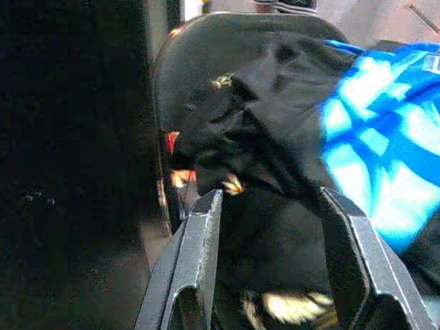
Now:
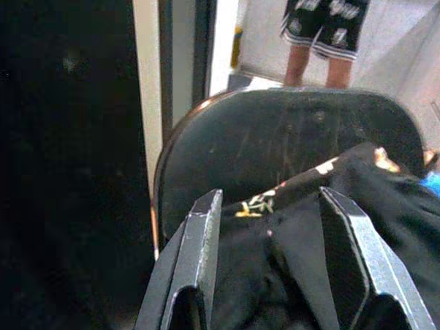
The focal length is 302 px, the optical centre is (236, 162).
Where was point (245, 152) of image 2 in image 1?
[216, 61]
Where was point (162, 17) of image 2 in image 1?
out of view
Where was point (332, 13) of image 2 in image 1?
out of view
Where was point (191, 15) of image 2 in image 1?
out of view
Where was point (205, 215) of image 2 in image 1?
on the gripper
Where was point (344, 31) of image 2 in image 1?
out of view
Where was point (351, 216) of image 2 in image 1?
on the gripper
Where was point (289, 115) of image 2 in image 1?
[248, 32]
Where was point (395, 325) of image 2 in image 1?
on the gripper
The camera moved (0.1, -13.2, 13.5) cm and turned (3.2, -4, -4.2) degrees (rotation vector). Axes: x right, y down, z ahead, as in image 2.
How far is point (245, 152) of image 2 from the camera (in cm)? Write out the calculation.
Match in image 1: (216, 61)
Lens distortion: small
Corrected for the turn = (216, 61) rotated by (-3.2, 4, 4.2) degrees = (244, 79)
Shift in y = 79 - 152 = -73 px
Pixels from centre = 79 - 162 = -83 px
Depth = (focal length × move down - pixels from centre × move ahead) / shift = (302 × (-13.2) - (-83) × 13.5) / (-73) = (-3986.4 - (-1120.5)) / (-73) = -2865.9 / (-73) = 39.3 cm
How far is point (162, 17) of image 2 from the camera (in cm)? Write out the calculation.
Match in image 1: out of view, so can't triangulate
Estimated depth ≈ 72.2 cm
